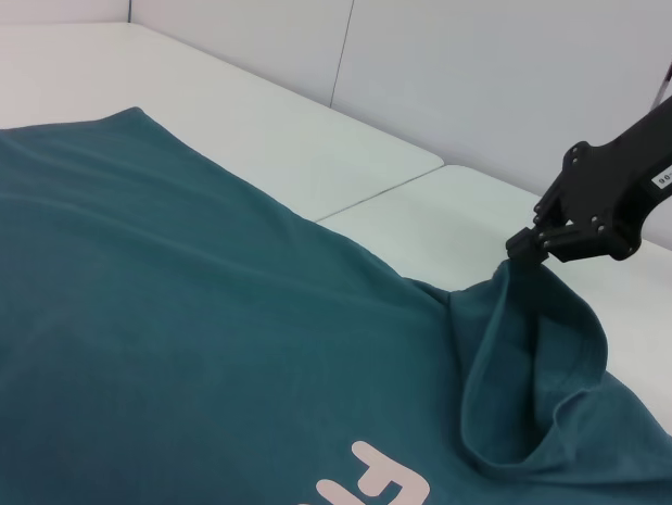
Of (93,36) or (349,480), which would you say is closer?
(349,480)

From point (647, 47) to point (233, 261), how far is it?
1.529 ft

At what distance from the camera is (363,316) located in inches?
18.07

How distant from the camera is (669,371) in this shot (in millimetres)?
493

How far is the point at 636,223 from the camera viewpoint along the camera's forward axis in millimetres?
387

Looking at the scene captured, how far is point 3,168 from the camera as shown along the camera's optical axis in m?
0.531

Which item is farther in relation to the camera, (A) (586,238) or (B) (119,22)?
(B) (119,22)

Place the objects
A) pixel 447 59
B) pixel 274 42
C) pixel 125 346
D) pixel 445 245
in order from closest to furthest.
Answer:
pixel 125 346
pixel 445 245
pixel 447 59
pixel 274 42

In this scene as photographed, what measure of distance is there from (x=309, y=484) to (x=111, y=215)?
0.278 m

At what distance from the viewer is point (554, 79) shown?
717 millimetres

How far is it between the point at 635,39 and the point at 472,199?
0.218 meters

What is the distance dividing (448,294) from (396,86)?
40.0cm

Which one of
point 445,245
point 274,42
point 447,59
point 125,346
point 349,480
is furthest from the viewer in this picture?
point 274,42

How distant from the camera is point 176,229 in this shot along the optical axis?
1.669 ft

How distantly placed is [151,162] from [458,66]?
1.233ft

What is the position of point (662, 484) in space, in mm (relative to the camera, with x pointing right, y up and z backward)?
(182, -129, -372)

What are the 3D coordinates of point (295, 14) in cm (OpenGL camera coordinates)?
(-5.2, 30.9, -86.6)

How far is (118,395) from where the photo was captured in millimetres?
349

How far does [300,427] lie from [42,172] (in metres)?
0.326

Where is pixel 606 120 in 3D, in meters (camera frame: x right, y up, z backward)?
(0.282, 0.138, -0.702)

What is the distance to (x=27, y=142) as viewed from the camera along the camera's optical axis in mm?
581

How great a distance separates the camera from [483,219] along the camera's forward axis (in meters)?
0.667

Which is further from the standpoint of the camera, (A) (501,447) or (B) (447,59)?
(B) (447,59)
